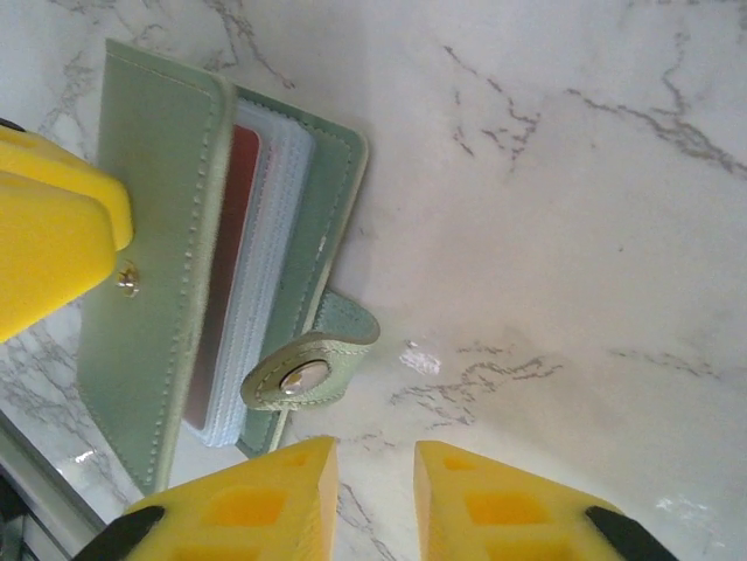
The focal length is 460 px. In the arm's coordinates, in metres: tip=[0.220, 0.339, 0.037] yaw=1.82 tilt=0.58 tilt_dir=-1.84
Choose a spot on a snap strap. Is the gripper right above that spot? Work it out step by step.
Snap strap: at (309, 372)
Where the gripper would land: (428, 414)
Offset right in the image ≈ -0.019 m
Offset up in the image ≈ 0.015 m
Image right, in the arm's axes = (cos(yaw), sin(yaw)) = (cos(1.82), sin(1.82)) = (-0.247, 0.969)
Image up, in the arm's axes = (-sin(yaw), cos(yaw)) = (-0.969, -0.247)
Move = offset right * image right + offset up * image up = -0.019 * (-0.247, 0.969) + 0.015 * (-0.969, -0.247) = (-0.010, -0.022) m
Goal = tip + move = (0.220, 0.339) + (-0.010, -0.022) = (0.210, 0.317) m
Length of the move = sqrt((-0.010)^2 + (-0.022)^2) = 0.024 m
Lined up (within 0.02 m)? 0.024 >= 0.02, so no
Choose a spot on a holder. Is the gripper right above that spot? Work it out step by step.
Holder: at (153, 269)
Where the gripper would land: (428, 414)
Offset right in the image ≈ -0.053 m
Offset up in the image ≈ 0.037 m
Image right, in the arm's axes = (cos(yaw), sin(yaw)) = (cos(1.82), sin(1.82)) = (-0.247, 0.969)
Image up, in the arm's axes = (-sin(yaw), cos(yaw)) = (-0.969, -0.247)
Move = offset right * image right + offset up * image up = -0.053 * (-0.247, 0.969) + 0.037 * (-0.969, -0.247) = (-0.023, -0.060) m
Goal = tip + move = (0.220, 0.339) + (-0.023, -0.060) = (0.197, 0.279) m
Length of the move = sqrt((-0.023)^2 + (-0.060)^2) = 0.064 m
Lined up (within 0.02 m)? 0.064 >= 0.02, so no
